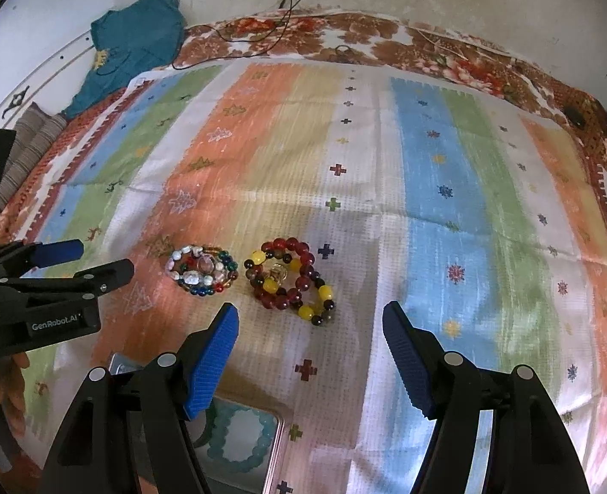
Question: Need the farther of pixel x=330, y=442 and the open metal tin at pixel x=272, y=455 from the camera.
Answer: pixel x=330, y=442

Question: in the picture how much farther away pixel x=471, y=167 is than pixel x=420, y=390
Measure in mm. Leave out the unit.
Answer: 248

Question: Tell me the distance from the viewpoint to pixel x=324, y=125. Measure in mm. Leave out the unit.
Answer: 362

